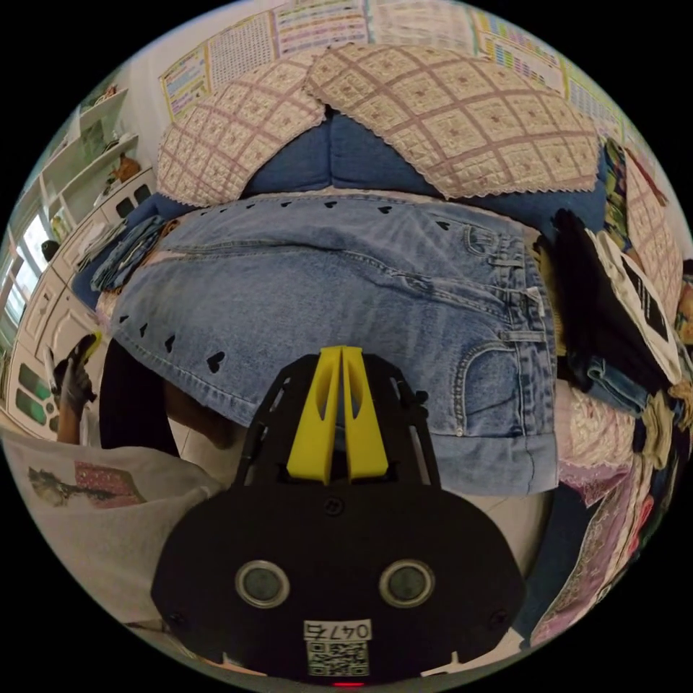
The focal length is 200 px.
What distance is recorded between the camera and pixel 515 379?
0.280 metres

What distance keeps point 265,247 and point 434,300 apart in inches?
18.99

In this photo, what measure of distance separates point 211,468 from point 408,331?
129.5 centimetres

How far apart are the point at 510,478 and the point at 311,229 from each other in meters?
0.640

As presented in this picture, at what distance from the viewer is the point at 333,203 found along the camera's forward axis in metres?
0.636

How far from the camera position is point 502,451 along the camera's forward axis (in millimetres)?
234

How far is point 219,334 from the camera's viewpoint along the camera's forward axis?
0.402m

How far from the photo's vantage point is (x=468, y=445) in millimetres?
255

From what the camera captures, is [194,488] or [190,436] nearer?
[194,488]

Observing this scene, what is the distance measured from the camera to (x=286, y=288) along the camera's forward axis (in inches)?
17.18

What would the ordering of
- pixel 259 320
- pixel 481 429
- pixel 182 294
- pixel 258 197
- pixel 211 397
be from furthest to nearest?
1. pixel 258 197
2. pixel 182 294
3. pixel 259 320
4. pixel 211 397
5. pixel 481 429

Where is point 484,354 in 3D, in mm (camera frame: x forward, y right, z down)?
(312, 236, 7)

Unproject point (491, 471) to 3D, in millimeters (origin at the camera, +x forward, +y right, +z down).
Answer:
(219, 204, 173)

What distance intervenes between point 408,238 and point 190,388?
2.110 feet

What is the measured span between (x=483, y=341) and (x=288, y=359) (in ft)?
1.163

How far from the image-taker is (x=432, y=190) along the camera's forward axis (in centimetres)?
60.8

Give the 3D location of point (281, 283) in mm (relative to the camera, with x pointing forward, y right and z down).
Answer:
(446, -159, -158)

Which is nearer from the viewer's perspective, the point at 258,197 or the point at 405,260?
the point at 405,260

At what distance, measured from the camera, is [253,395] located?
1.072ft

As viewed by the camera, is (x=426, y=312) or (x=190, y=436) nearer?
(x=426, y=312)

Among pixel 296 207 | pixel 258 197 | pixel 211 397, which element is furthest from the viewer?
pixel 258 197

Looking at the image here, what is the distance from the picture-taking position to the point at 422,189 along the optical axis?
61.8 centimetres

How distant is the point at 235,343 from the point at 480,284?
529mm
